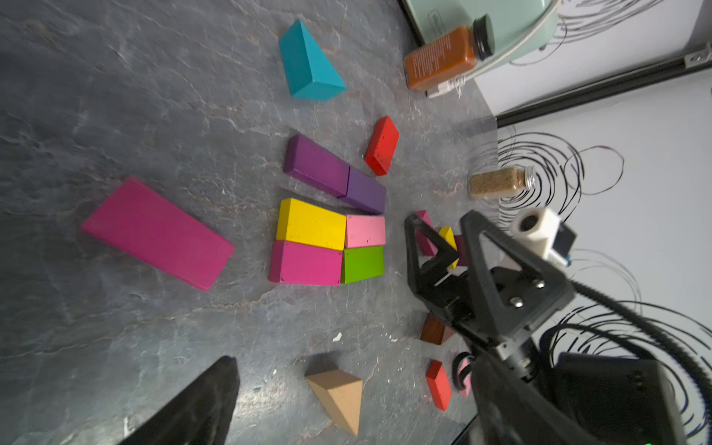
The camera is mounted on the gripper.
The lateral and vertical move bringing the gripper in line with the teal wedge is 3 centimetres left and 11 centimetres up.
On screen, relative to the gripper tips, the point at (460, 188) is higher.
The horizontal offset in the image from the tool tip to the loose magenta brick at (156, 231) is 10 centimetres left.
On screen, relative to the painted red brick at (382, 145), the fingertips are lower.
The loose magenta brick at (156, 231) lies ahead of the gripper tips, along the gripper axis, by 5 centimetres.
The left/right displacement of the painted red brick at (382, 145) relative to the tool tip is 3 centimetres right.
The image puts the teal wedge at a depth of 19 centimetres.
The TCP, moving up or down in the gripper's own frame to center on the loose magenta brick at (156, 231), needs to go 3 centimetres up.
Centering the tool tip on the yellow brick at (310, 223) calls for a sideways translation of 3 centimetres left.
